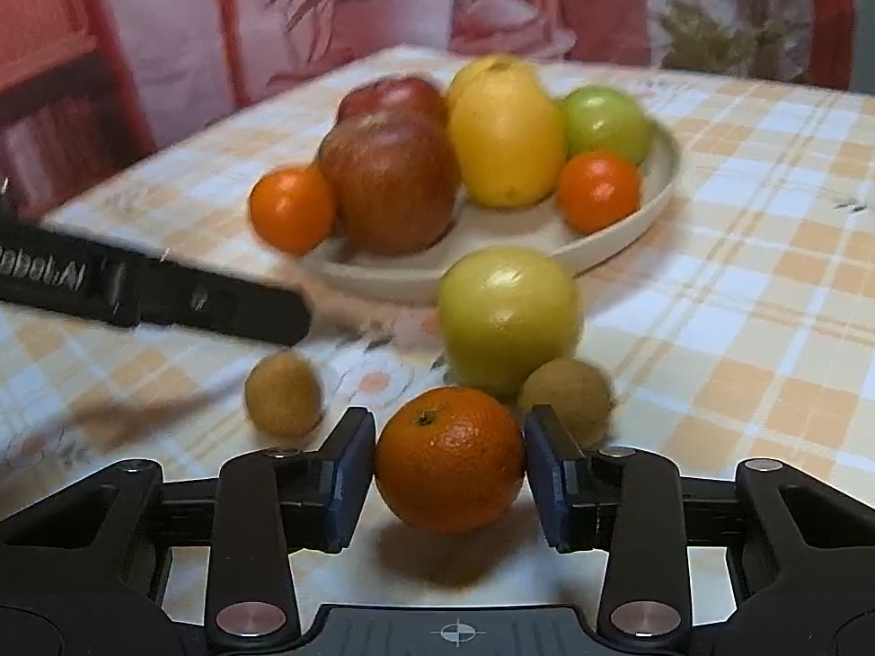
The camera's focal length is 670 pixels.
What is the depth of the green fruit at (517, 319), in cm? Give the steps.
True size ≈ 4.3 cm
Endpoints: (442, 335), (581, 307)
Size in pixels = √((581 − 442)² + (335 − 307)²) = 142 px
Depth = focal length × true size ÷ size in pixels = 670 × 4.3 ÷ 142 = 20.3 cm
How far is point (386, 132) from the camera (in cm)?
27.2
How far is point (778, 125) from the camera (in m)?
0.36
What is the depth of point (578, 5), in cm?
79.7
